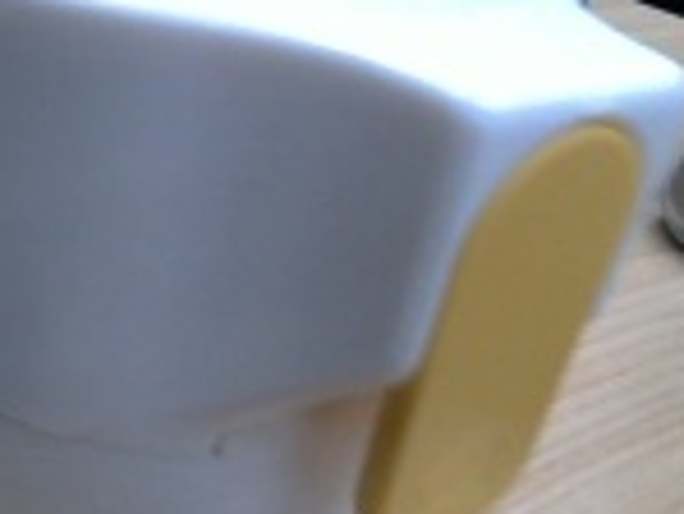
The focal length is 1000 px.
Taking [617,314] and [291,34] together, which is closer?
[291,34]

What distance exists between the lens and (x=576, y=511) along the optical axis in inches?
8.89

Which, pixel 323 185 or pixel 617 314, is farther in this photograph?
pixel 617 314

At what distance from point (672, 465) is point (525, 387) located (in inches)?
7.73

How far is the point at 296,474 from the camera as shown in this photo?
0.246 ft

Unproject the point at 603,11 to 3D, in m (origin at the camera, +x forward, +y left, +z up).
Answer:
(0.625, -0.144, 0.139)

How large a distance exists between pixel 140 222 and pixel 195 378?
0.012 meters

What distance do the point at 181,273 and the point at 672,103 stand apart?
0.100 ft

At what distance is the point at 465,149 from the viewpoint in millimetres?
55

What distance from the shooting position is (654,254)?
353 millimetres

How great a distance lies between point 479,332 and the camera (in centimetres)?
6.2

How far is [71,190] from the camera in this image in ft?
0.202

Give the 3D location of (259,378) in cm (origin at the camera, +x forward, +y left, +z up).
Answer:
(6.6, 0.6, -0.8)

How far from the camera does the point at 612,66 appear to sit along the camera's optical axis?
0.204 feet

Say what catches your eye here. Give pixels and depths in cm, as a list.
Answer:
- spice jar (162, 369): 6.7 cm

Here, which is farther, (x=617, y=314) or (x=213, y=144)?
(x=617, y=314)

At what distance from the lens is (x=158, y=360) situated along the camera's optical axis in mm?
66

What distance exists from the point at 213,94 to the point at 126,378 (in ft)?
0.070
